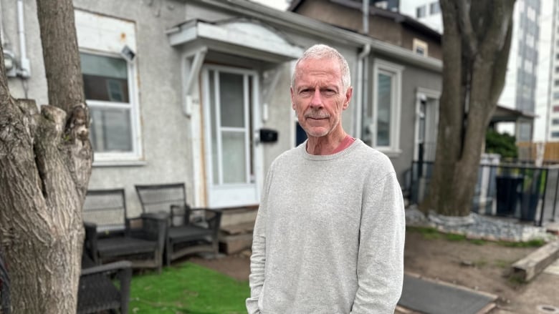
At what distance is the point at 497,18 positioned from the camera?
489 centimetres

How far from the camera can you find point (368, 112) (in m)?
7.32

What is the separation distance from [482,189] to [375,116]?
2.91m

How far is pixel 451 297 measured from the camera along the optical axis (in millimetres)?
3051

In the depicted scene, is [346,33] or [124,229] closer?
[124,229]

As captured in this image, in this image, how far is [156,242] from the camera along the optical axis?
11.9 ft

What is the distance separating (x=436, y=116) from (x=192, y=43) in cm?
799

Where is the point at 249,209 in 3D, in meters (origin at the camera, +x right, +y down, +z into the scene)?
(-0.51, 0.89, 5.11)

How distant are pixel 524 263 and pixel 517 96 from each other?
1754 inches

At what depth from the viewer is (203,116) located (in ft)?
15.7

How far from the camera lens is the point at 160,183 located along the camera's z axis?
175 inches

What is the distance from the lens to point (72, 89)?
78.1 inches

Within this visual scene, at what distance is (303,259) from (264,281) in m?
0.25

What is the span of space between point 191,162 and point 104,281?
7.65 feet

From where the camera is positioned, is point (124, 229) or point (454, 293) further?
point (124, 229)

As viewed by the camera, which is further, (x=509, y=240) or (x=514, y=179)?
(x=514, y=179)

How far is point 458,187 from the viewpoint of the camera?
541cm

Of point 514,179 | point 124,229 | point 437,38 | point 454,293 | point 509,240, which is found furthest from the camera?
point 437,38

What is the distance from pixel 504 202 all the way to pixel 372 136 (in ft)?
9.60

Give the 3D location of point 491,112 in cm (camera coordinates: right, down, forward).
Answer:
(372, -78, 538)

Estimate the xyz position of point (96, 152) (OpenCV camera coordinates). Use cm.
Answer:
(-238, -6, 399)

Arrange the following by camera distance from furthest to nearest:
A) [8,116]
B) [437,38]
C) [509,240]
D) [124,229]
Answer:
1. [437,38]
2. [509,240]
3. [124,229]
4. [8,116]

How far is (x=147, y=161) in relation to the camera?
4.33m
